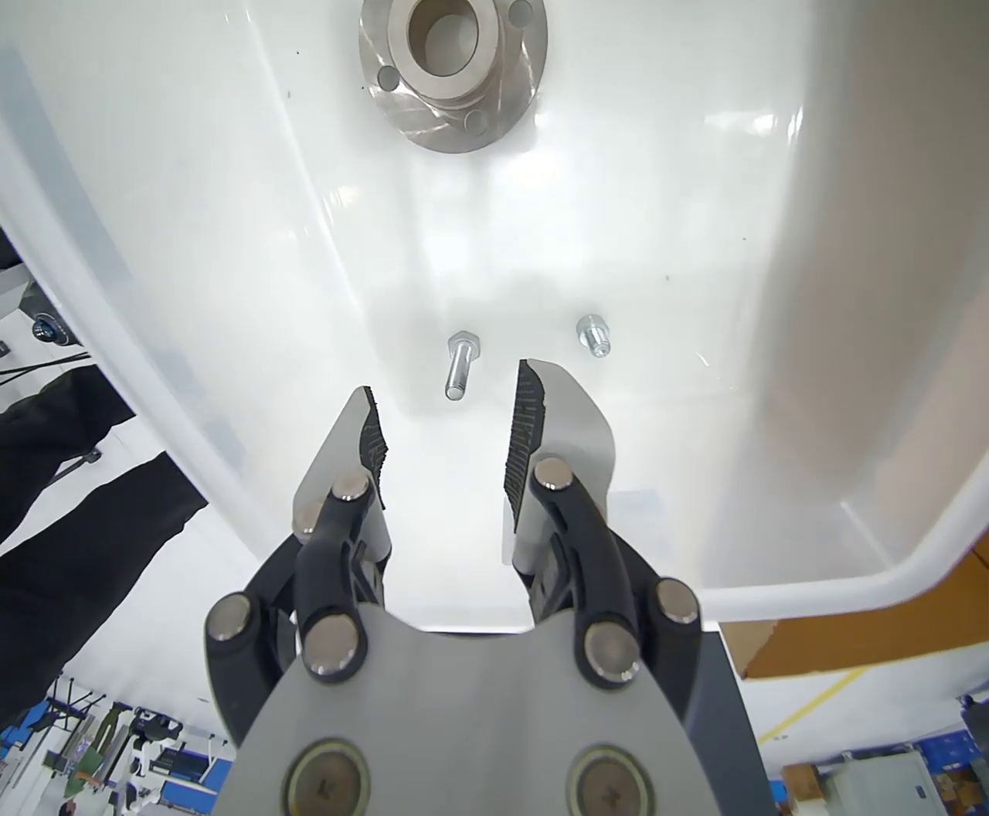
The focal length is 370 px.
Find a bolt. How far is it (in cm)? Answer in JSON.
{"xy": [460, 362], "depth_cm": 16.4}
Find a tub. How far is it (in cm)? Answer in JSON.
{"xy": [849, 591], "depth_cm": 10.0}
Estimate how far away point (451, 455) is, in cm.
21.5
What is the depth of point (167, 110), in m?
0.126
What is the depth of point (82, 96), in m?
0.123
